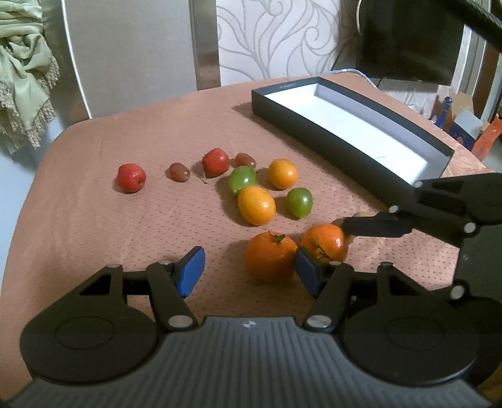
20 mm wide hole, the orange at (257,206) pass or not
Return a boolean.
false
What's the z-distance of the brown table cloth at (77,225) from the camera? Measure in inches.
It's about 8 in away.
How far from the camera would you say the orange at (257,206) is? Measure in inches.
8 in from the camera.
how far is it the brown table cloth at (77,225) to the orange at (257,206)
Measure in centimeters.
Just about 21 cm.
